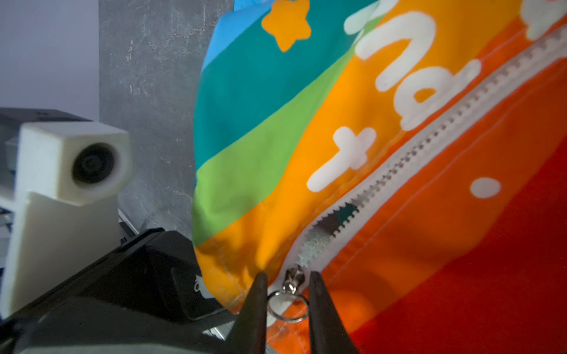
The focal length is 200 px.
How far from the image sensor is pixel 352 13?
0.276 ft

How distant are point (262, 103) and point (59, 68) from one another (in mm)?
573

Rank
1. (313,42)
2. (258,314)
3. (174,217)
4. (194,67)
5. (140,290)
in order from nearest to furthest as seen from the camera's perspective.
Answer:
(258,314) → (313,42) → (140,290) → (194,67) → (174,217)

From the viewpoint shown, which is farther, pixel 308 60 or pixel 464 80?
pixel 308 60

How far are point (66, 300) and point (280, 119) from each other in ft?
0.401

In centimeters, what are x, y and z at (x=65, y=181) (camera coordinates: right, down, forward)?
(-9.1, 0.4, 8.2)

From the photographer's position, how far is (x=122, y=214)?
16.18 inches

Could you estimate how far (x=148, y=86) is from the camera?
303mm

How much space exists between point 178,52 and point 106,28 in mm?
267

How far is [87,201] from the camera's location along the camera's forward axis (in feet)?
0.299

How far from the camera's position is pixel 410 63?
0.078 meters

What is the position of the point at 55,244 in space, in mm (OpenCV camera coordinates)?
(-107, 32, 92)

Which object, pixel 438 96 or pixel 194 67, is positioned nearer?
pixel 438 96

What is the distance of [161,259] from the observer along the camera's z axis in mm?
126

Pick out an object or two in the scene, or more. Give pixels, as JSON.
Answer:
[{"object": "white zipper", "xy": [430, 129]}]

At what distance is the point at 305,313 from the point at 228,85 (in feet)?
0.334

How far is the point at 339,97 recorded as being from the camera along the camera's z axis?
86 millimetres

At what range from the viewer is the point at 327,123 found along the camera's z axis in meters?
0.090
